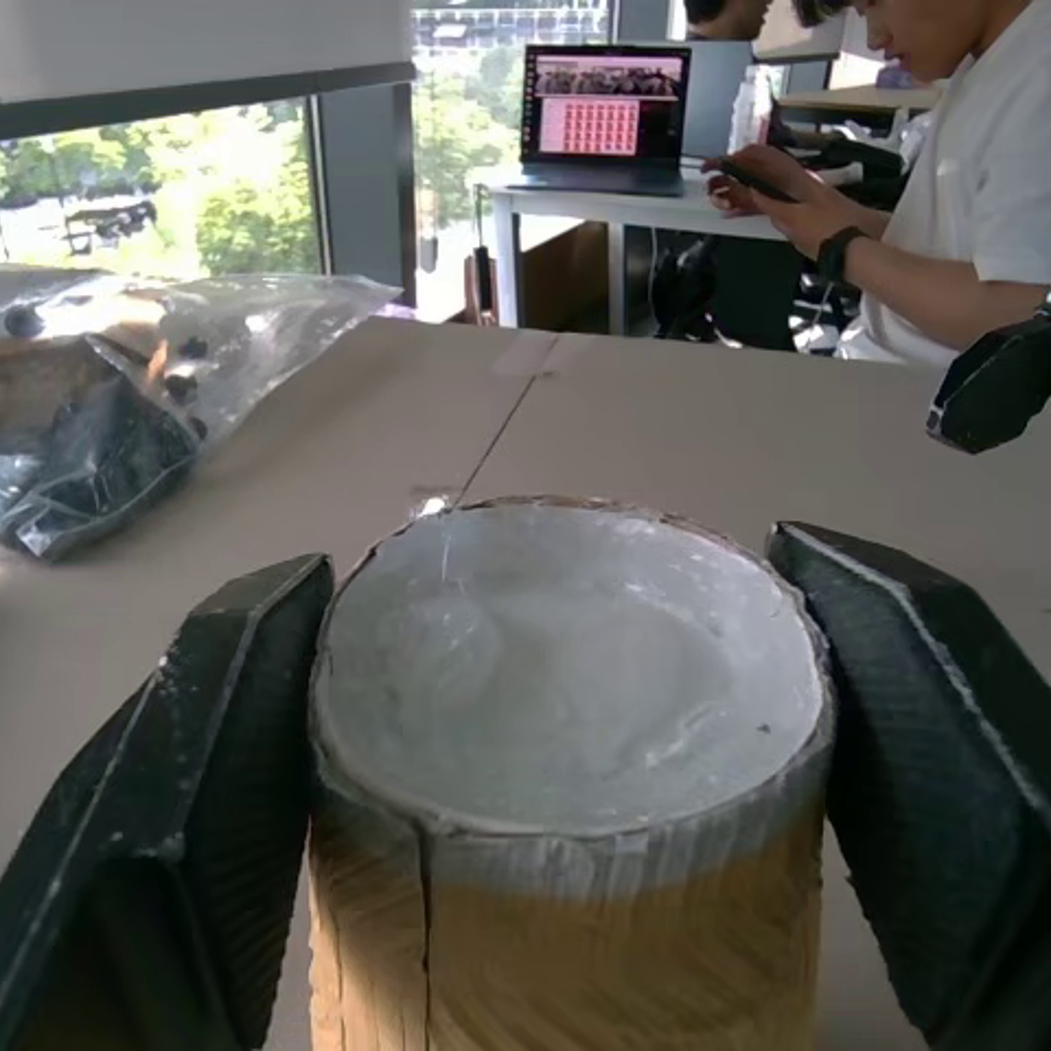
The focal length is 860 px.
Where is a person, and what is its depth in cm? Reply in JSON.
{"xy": [1023, 176], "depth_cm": 77.2}
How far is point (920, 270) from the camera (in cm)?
84.0
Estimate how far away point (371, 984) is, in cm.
8.1
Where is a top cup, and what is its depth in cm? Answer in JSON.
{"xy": [570, 745], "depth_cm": 7.7}
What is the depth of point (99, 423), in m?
0.41
